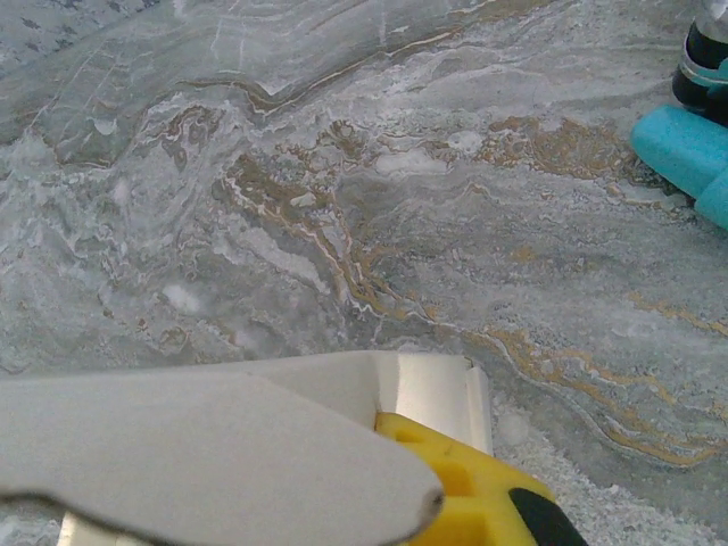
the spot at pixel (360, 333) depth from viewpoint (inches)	8.6
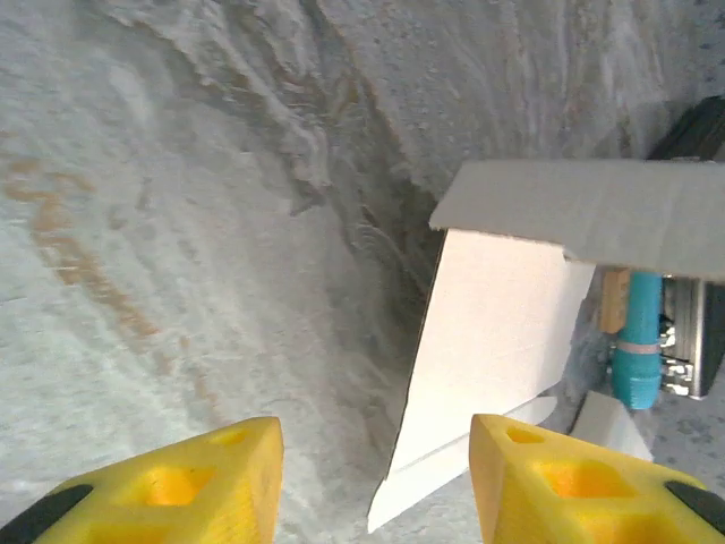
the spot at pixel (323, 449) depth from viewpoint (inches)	8.2
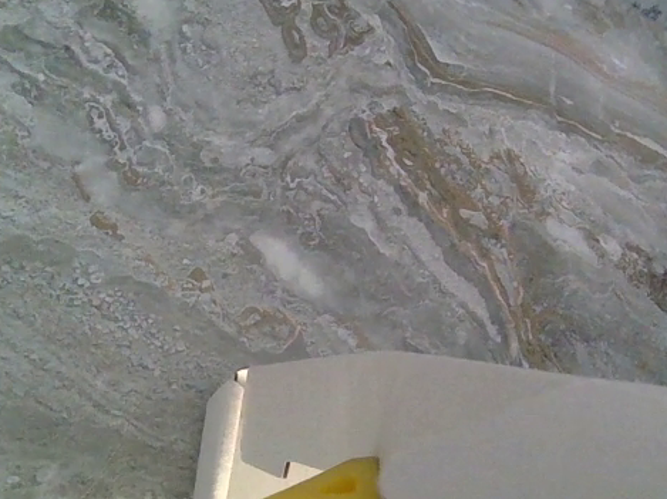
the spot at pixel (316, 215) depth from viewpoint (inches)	8.8
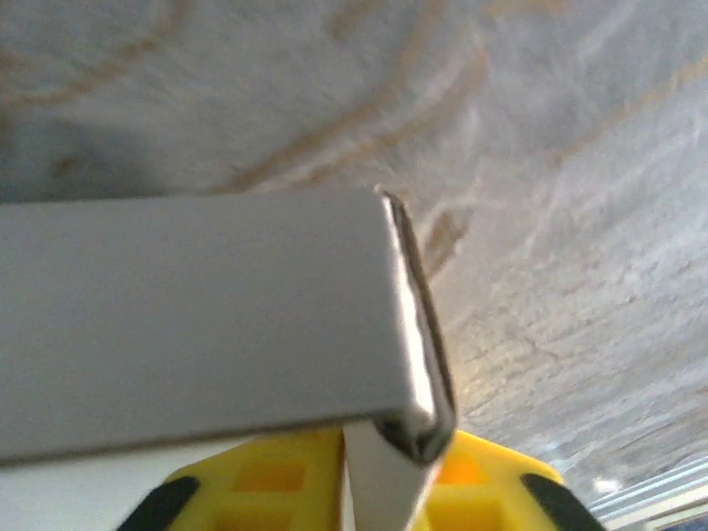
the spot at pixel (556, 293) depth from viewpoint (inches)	3.0
